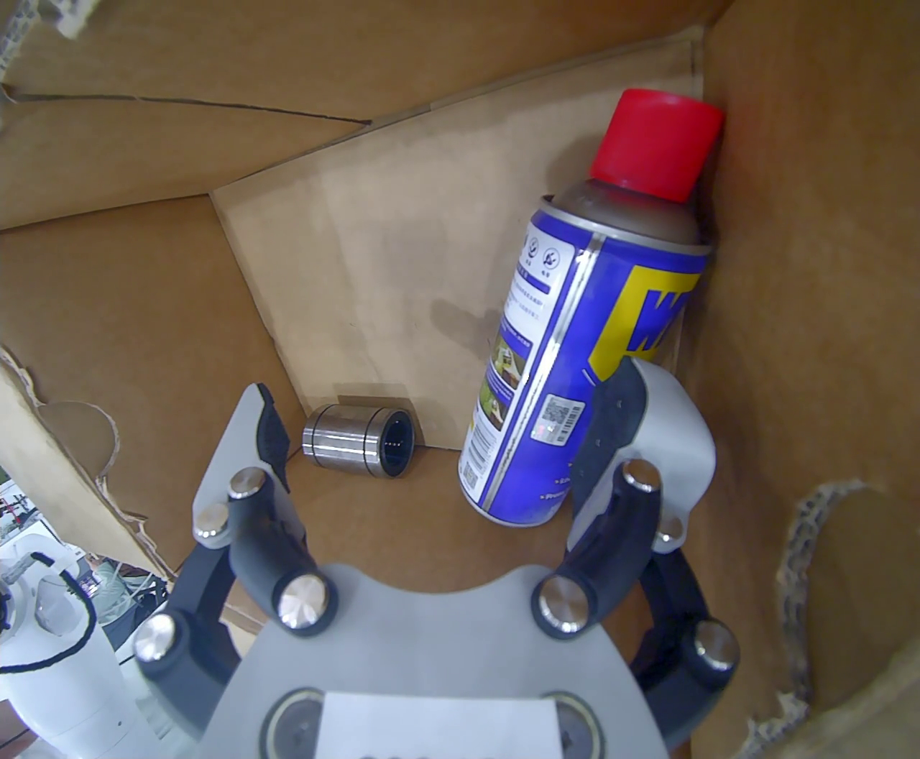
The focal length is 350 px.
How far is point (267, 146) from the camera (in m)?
0.162
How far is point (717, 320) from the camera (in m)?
0.113
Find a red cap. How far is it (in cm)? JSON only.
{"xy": [659, 138], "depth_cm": 9.7}
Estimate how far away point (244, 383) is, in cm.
27.2
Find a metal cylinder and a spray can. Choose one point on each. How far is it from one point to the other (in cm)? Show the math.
Metal cylinder: at (349, 438), depth ~ 24.7 cm
Spray can: at (612, 261), depth ~ 10.3 cm
Offset across the image ~ 14.5 cm
Depth offset = 24.7 - 10.3 = 14.4 cm
Total distance = sqrt(offset across the image**2 + depth offset**2) = sqrt(14.5**2 + 14.4**2) = 20.4 cm
